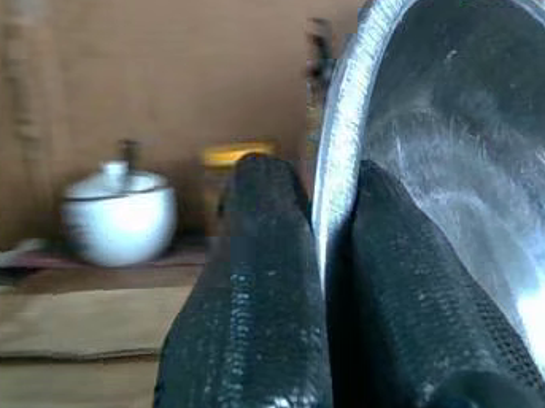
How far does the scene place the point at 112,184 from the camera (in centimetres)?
71.5

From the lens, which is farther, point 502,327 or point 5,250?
point 5,250

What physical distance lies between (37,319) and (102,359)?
119 millimetres

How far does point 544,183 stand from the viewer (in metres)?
0.196

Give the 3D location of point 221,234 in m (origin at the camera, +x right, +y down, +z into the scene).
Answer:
(-0.006, 0.003, 0.076)

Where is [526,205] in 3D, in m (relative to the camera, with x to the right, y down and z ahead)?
(0.074, 0.000, 0.192)

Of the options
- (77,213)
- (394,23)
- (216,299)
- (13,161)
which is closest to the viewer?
(216,299)

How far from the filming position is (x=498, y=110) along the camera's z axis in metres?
0.180

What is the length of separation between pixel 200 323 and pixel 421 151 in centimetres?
11.2

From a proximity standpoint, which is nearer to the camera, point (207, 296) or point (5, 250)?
point (207, 296)

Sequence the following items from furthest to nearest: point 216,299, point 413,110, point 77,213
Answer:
point 77,213
point 413,110
point 216,299

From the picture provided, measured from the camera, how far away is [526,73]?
176mm

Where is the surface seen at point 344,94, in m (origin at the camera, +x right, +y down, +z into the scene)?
(0.010, -0.015, 0.089)

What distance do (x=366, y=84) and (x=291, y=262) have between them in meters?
0.034

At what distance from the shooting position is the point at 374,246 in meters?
0.075

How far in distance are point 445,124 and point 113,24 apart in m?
0.674

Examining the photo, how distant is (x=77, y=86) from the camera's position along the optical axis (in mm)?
795

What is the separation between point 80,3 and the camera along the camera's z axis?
2.530ft

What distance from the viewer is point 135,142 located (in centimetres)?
79.5

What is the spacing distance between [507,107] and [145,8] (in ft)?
2.126

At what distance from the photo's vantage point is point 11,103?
824 millimetres

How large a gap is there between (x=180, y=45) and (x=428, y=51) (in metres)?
0.643

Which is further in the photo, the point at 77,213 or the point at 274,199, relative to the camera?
the point at 77,213
